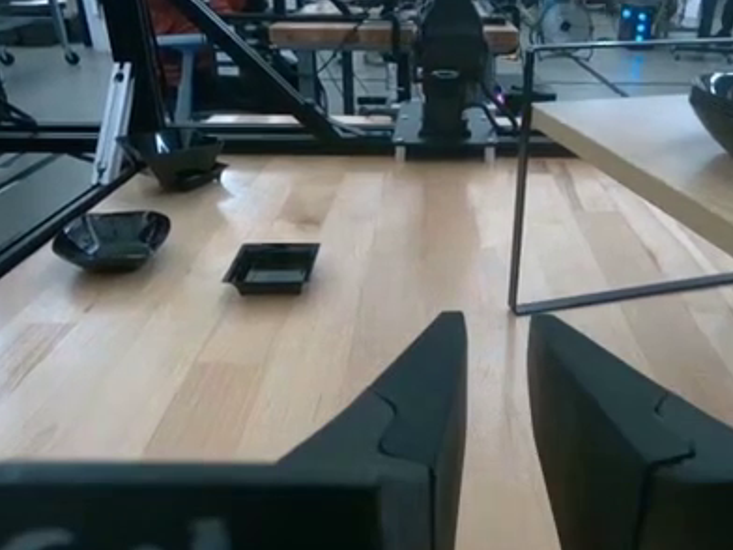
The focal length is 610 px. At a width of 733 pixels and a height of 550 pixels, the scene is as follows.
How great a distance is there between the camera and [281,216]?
0.650 metres

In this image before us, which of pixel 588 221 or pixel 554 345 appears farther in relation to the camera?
pixel 588 221

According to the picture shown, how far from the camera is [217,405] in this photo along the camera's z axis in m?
0.392

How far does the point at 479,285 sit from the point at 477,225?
11.5cm

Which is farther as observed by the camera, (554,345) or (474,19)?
(474,19)

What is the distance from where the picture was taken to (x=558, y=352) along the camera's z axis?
0.087 meters

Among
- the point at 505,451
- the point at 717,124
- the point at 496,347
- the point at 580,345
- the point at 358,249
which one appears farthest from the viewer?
the point at 358,249

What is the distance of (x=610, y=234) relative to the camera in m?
0.565

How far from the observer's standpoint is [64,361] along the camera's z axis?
44.0 cm

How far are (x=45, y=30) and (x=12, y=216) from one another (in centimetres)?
396.3

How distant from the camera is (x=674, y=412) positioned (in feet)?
0.218

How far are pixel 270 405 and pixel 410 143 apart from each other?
476 mm

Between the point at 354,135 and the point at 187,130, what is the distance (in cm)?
21.1

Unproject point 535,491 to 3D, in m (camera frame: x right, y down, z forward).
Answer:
(0.089, 0.112, 0.314)

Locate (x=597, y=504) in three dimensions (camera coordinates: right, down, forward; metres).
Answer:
(0.029, 0.028, 0.073)

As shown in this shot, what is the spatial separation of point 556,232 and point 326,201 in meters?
0.254

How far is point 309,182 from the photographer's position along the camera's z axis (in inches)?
28.77

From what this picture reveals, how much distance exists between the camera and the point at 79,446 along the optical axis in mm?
366

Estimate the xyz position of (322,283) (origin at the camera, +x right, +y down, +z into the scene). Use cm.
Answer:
(-3.5, 0.6, 52.1)

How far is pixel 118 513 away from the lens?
3.7 centimetres

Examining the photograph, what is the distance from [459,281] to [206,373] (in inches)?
8.32

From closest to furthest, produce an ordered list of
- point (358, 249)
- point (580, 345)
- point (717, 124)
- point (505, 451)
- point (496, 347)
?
point (580, 345)
point (717, 124)
point (505, 451)
point (496, 347)
point (358, 249)

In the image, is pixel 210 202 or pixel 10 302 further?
pixel 210 202
